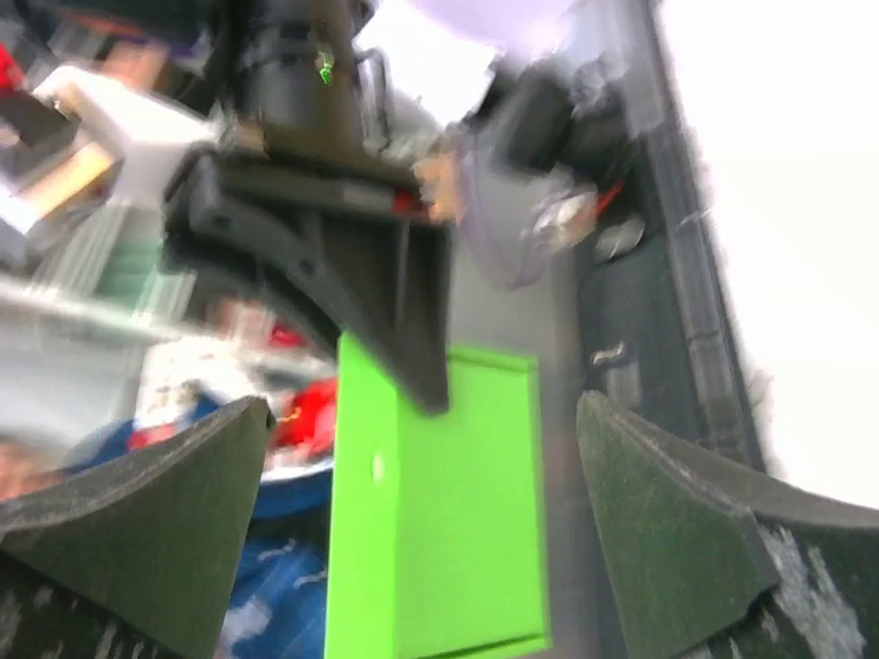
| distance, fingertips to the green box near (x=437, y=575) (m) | 0.105 |
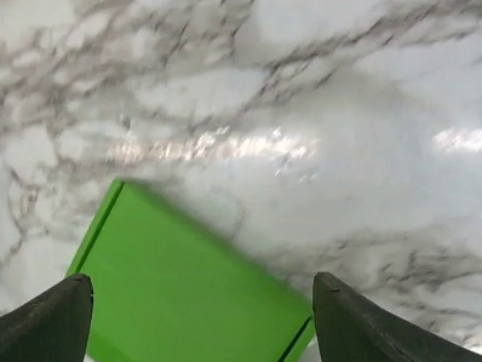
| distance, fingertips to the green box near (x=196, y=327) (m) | 0.099 |
